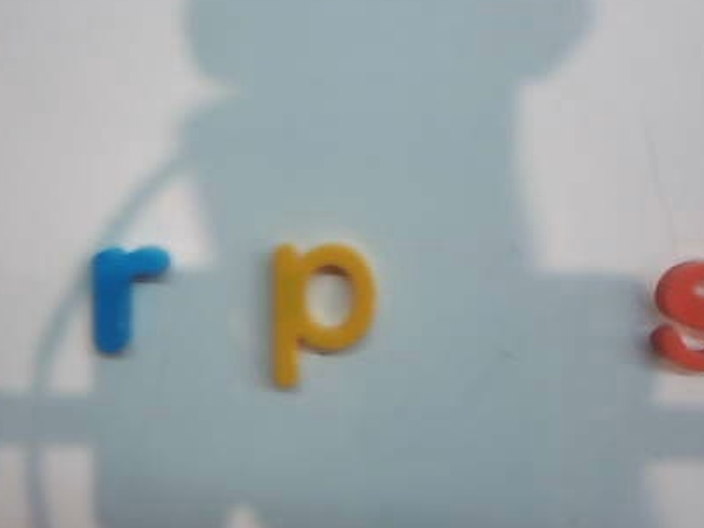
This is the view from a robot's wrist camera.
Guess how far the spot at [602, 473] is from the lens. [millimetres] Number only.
182
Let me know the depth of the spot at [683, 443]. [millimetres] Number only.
182
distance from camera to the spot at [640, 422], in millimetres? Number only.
181
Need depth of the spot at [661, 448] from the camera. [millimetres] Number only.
182
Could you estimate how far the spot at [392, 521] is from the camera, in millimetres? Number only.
184
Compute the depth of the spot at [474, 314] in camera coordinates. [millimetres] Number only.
179
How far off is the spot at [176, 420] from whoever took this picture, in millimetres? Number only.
182
